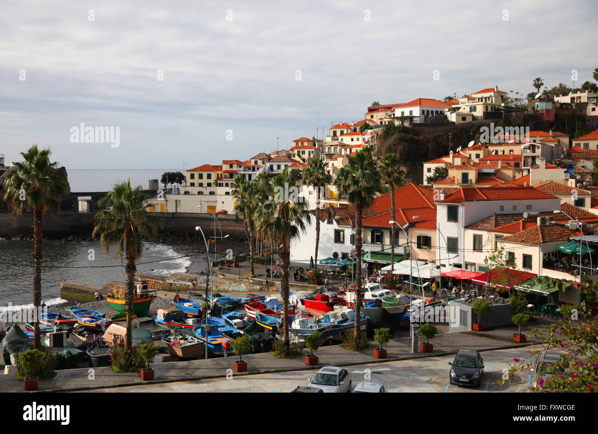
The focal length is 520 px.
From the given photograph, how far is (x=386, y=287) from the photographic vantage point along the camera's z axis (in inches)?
1896

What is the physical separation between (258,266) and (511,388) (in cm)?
4405

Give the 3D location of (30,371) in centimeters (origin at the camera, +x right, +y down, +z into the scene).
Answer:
(-1190, 684, 2302)

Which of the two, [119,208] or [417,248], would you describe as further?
[417,248]

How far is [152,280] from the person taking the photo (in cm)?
6228

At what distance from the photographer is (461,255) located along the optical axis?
5053cm

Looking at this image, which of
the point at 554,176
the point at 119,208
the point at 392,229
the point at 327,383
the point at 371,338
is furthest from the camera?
the point at 554,176

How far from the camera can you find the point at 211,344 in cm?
3275

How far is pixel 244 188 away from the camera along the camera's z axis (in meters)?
64.6

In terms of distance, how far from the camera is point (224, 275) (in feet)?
194

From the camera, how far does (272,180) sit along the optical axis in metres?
33.3

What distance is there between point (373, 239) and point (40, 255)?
36.8 meters

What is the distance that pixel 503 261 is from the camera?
40.7 meters

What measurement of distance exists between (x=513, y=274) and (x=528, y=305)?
250 cm

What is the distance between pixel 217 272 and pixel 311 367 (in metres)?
35.5

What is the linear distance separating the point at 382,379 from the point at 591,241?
94.9 ft

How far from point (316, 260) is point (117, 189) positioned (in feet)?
101

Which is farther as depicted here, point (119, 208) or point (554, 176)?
point (554, 176)

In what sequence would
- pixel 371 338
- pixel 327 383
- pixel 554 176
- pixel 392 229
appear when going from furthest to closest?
pixel 554 176 → pixel 392 229 → pixel 371 338 → pixel 327 383

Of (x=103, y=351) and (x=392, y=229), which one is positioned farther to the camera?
(x=392, y=229)

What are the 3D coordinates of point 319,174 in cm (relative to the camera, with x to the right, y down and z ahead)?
(240, -502, 6106)

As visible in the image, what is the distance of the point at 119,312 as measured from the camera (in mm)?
49375

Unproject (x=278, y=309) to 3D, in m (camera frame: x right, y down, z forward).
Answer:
(-1.70, 7.64, 43.19)
